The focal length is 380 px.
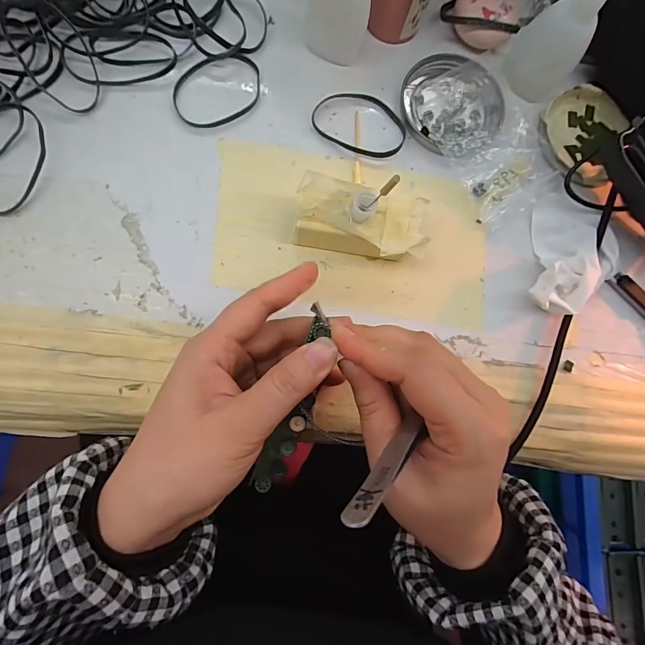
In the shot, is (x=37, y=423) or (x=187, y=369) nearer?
(x=187, y=369)

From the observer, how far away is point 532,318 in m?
0.280

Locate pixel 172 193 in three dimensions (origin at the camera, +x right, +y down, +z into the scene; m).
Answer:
(-0.103, -0.089, 0.265)

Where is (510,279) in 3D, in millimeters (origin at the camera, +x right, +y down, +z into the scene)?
(138, -32, 281)

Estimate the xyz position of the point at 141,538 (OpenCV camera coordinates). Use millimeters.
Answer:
(-78, 93, 165)

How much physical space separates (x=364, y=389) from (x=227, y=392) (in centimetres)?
6.6

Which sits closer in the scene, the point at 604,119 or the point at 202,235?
the point at 202,235

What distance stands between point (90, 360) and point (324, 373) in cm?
15.7

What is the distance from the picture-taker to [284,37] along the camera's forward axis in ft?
0.956

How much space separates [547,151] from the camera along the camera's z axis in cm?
29.5

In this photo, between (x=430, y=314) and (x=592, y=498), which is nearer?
(x=430, y=314)

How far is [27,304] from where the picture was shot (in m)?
0.241

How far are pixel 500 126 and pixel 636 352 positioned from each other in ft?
0.647

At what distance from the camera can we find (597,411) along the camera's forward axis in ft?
0.870

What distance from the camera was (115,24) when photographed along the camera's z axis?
0.267m

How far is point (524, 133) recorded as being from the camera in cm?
29.1

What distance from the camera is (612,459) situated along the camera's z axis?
0.886 feet

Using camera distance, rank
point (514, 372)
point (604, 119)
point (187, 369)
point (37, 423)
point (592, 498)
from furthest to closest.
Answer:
point (592, 498) → point (604, 119) → point (514, 372) → point (37, 423) → point (187, 369)

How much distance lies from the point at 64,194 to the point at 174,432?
194mm

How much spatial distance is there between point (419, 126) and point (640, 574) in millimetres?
524

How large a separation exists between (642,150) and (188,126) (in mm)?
327

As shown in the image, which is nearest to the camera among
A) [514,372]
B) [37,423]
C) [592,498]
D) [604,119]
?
[37,423]

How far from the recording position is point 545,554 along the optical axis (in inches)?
7.54
